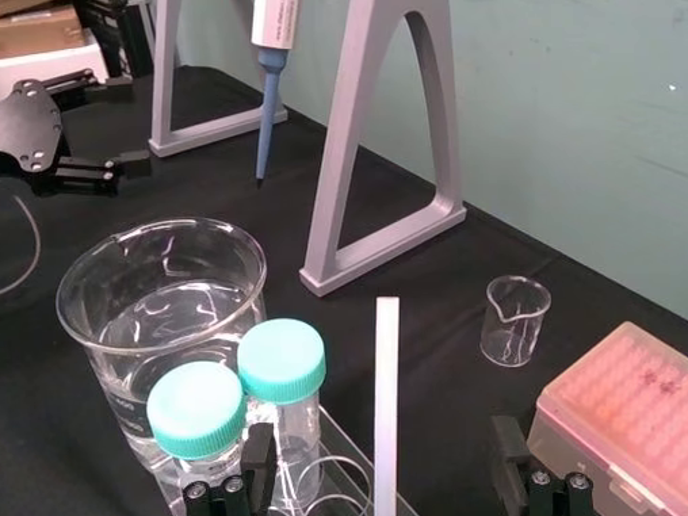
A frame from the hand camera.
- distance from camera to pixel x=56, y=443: 31.5 centimeters.
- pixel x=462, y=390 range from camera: 34.2 centimeters.
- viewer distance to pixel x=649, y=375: 28.2 centimeters.
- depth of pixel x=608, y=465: 25.2 centimeters.
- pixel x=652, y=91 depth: 57.7 centimeters.
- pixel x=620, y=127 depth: 62.1 centimeters.
